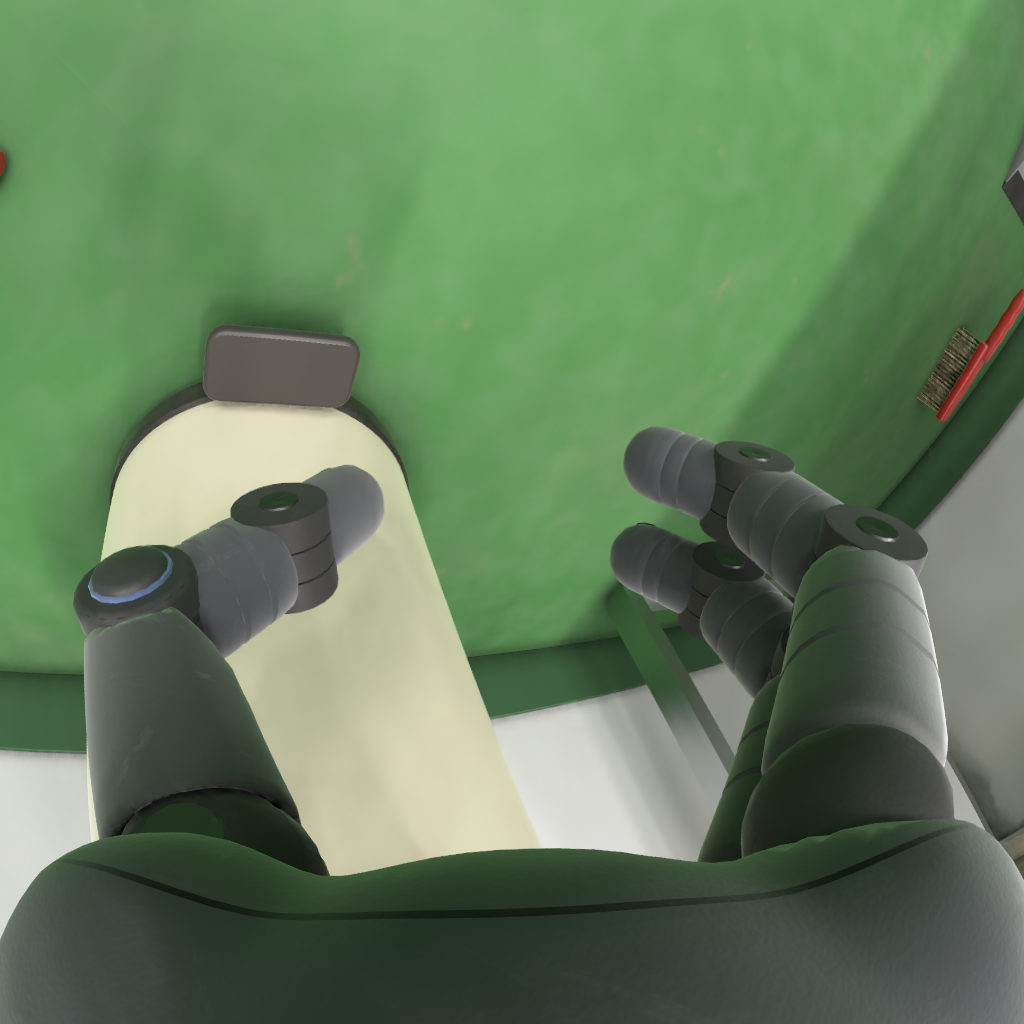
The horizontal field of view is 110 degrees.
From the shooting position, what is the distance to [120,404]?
29.4cm

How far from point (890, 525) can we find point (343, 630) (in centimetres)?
20.6

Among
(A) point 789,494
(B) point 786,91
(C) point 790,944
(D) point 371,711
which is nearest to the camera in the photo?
(C) point 790,944

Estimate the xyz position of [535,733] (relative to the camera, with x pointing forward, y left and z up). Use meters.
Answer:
(0.705, -0.033, -0.311)

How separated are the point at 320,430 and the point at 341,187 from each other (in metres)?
0.150

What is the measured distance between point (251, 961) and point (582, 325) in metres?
0.422

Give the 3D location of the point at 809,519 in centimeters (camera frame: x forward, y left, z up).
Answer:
(9.5, -6.0, -0.2)

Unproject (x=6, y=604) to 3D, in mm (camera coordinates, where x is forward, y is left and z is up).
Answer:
(354, 501, -92)

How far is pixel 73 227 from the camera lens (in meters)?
0.201

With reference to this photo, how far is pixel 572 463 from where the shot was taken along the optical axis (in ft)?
1.702

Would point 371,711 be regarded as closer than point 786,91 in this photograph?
Yes

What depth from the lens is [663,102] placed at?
0.275 metres

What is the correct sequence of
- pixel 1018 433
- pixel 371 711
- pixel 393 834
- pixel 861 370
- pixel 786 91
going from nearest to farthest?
pixel 393 834, pixel 371 711, pixel 786 91, pixel 861 370, pixel 1018 433

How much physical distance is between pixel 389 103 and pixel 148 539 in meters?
0.270

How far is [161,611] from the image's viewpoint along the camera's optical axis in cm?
7.8

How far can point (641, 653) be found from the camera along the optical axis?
0.698 metres

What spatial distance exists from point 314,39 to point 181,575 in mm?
282

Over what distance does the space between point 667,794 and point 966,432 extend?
0.942 m

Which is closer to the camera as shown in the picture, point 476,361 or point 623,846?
point 476,361

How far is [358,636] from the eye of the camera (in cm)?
22.4

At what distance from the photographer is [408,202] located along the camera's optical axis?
0.282 meters

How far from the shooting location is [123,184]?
200mm

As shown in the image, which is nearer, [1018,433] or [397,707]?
[397,707]
